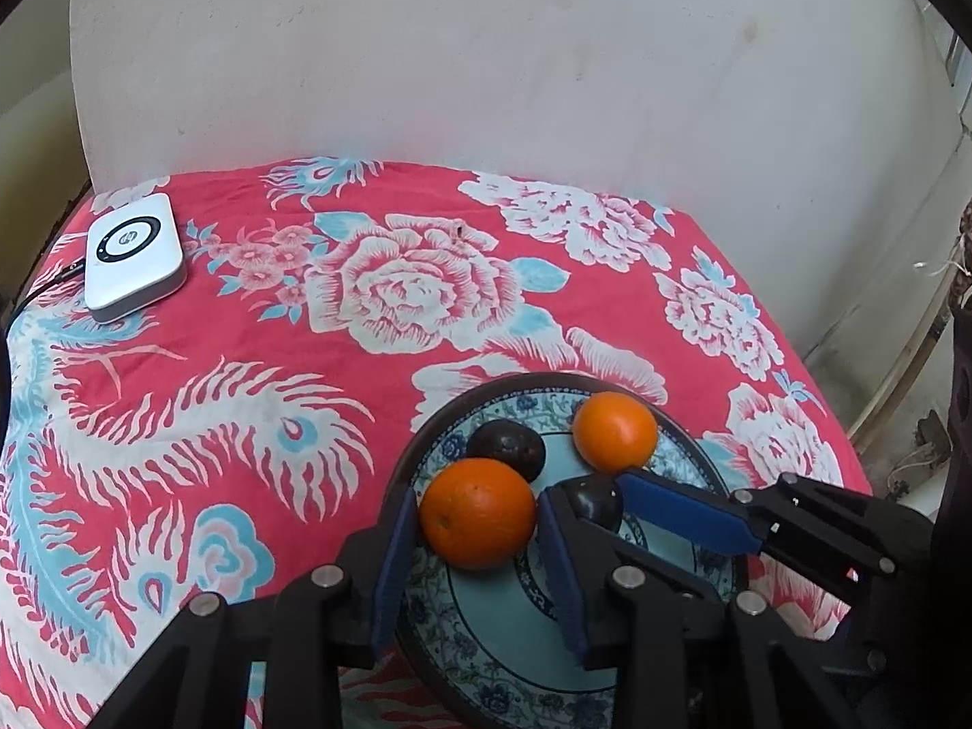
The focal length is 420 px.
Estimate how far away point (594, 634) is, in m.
0.066
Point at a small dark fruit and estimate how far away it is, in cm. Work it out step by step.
Location: (508, 442)
Opposite edges: (473, 432), (545, 461)
Apparent size = sqrt((545 - 473)**2 + (461 - 432)**2) = 78 px
Real size ~ 2.6 cm
Distance from the camera = focal length * real size / apparent size = 420 * 2.6 / 78 = 14.0 cm
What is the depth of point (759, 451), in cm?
19.7
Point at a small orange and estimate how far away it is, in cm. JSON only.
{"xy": [477, 509], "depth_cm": 11.1}
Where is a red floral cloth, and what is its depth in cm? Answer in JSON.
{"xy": [205, 442], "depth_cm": 13.1}
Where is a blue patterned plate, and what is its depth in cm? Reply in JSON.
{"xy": [481, 639], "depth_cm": 11.5}
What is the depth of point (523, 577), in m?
0.131
